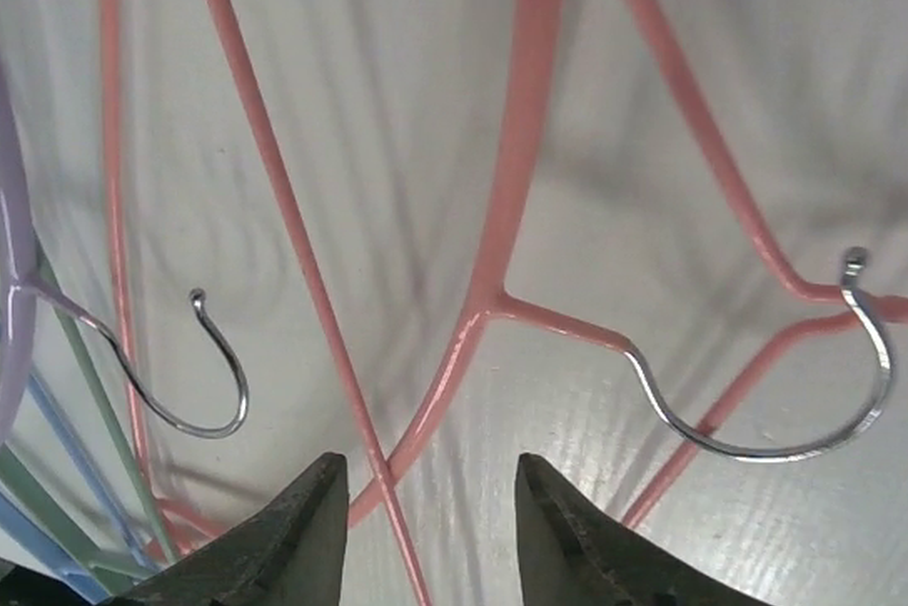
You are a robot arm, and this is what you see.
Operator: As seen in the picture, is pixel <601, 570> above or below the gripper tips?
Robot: below
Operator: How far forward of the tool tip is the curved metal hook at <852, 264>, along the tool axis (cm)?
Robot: about 3.3 centimeters
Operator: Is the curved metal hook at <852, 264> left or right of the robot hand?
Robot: right
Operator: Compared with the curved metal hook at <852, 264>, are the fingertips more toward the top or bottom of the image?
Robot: bottom
